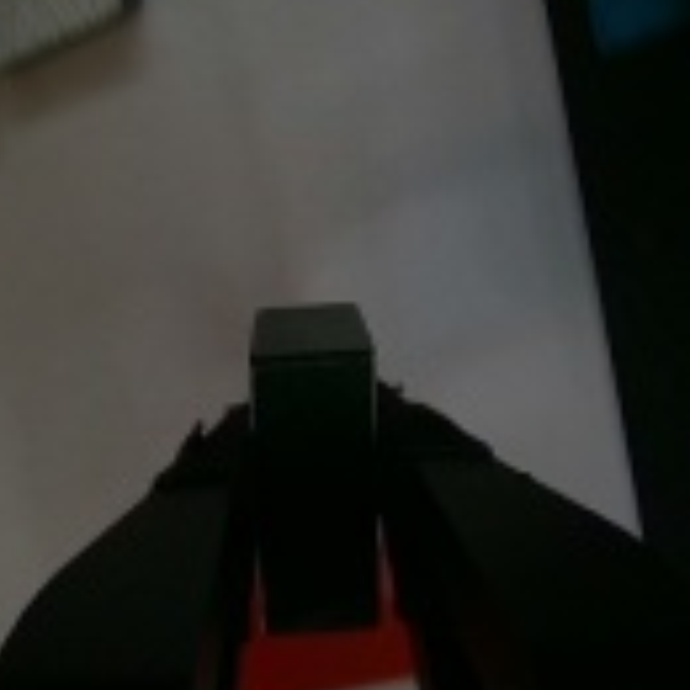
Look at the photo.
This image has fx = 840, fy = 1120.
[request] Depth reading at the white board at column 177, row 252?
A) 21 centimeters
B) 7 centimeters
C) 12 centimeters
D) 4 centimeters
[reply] A)
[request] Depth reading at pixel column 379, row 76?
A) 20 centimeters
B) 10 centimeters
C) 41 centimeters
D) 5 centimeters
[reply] A)
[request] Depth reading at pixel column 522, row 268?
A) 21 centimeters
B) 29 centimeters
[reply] A)
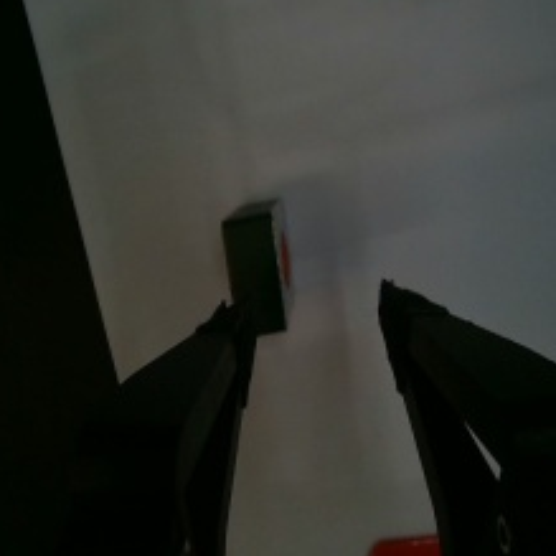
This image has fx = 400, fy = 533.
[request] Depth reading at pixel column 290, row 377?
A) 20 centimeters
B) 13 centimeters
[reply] A)
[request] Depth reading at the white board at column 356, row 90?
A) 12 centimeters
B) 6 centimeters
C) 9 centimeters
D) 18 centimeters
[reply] D)
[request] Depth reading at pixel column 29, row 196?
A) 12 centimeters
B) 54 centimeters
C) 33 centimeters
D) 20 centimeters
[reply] D)
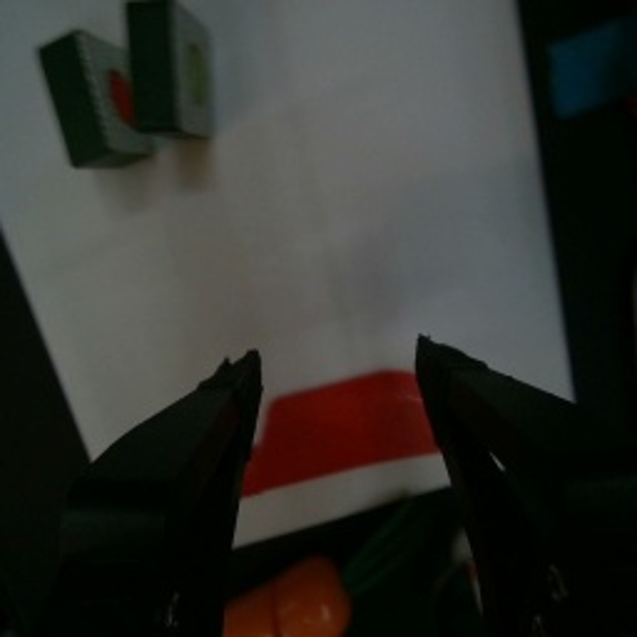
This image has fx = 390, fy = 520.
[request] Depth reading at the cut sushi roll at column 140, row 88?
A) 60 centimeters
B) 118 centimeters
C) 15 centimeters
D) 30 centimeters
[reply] C)
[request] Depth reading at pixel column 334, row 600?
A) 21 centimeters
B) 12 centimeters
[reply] A)
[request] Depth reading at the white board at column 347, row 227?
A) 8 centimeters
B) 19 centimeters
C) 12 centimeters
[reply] B)
